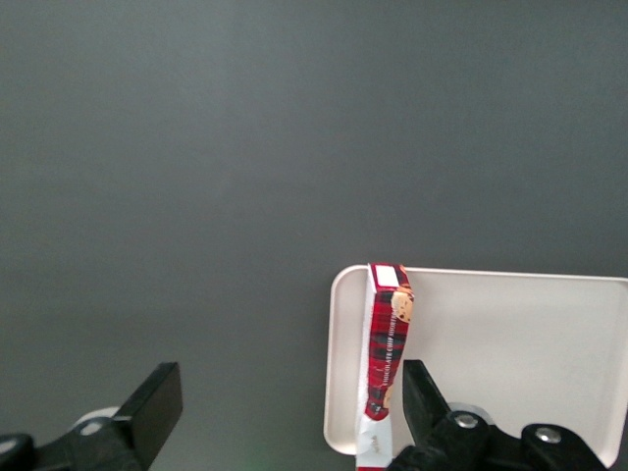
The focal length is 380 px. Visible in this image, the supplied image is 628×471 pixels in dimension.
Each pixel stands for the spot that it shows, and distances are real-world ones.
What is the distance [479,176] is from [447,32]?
15.4 centimetres

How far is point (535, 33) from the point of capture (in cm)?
38.8

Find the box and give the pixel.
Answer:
(390,343)

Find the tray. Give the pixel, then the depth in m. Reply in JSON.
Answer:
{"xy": [521, 343], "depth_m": 0.477}

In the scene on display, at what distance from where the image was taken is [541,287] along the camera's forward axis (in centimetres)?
45.8

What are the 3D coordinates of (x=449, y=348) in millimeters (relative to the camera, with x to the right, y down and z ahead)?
(168, 137, 480)

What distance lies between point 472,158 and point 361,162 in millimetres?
123

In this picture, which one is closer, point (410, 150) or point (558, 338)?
point (410, 150)

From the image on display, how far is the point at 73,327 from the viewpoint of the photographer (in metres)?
0.481

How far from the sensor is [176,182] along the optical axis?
1.418 feet

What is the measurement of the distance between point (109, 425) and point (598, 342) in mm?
558

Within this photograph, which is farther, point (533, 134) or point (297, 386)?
point (297, 386)

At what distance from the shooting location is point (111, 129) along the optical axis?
418 millimetres

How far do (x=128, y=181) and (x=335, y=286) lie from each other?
0.879 ft

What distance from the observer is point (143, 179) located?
43.2 cm

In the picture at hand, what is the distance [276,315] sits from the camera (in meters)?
0.474

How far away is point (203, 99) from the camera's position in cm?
40.9

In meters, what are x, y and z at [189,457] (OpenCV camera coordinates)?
(-0.177, 0.302, 0.525)
